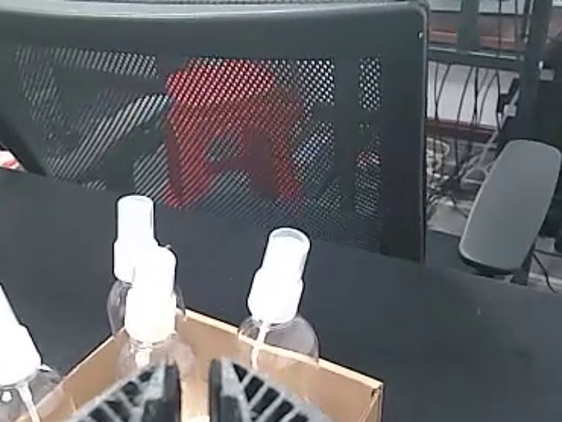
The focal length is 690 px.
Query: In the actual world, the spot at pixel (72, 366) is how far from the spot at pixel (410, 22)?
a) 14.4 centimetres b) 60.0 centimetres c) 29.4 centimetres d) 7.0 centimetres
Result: c
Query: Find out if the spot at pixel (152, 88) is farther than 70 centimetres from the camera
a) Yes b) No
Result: b
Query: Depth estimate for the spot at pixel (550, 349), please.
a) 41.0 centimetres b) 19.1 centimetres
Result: a
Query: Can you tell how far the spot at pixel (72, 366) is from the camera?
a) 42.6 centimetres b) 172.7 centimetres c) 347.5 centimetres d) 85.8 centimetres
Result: a
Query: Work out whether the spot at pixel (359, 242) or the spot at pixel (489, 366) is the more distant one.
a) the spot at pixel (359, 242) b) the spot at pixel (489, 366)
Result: a
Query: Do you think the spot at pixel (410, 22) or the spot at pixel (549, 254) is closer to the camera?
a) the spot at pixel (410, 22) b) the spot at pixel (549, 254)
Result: a
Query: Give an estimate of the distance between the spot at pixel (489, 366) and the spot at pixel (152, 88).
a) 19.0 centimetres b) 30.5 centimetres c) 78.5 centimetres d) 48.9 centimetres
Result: b
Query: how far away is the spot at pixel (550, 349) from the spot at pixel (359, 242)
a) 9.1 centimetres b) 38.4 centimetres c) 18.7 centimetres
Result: c
